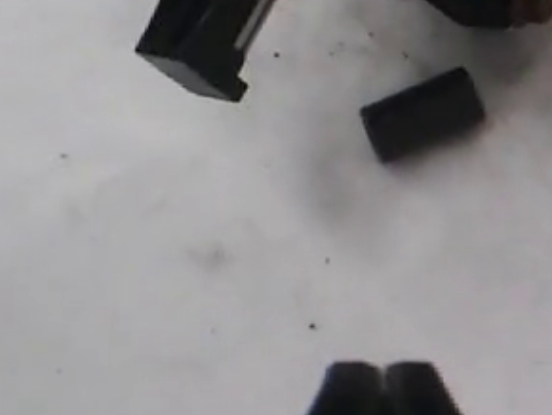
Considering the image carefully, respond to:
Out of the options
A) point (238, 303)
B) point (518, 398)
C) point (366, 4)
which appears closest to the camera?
point (518, 398)

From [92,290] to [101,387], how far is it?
0.03 metres

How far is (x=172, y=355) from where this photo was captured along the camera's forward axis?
274 mm

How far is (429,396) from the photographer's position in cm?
10.4

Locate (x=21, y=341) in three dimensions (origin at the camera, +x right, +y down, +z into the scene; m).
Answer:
(-0.074, 0.039, 0.287)

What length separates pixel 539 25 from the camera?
0.937 ft

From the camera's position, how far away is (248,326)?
0.890 feet

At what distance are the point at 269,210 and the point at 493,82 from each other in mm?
80

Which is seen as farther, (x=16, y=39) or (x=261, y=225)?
(x=16, y=39)

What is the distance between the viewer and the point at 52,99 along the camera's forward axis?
321 mm

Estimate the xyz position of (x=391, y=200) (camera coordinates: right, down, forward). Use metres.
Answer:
(0.034, -0.002, 0.275)

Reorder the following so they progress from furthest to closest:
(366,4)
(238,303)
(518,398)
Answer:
(366,4)
(238,303)
(518,398)

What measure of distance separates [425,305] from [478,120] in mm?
60

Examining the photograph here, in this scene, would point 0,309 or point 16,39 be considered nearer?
point 0,309

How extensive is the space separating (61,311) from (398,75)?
0.409 feet

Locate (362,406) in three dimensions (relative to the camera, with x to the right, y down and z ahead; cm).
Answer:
(0.9, 2.2, 10.2)

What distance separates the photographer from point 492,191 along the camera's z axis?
26.8 centimetres

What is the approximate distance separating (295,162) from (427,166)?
1.61 inches

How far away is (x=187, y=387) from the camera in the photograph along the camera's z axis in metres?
0.27

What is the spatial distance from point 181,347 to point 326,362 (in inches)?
1.68

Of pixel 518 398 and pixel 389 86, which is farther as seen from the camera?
pixel 389 86

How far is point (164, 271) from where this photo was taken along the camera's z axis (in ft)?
0.94

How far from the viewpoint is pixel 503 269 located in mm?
258
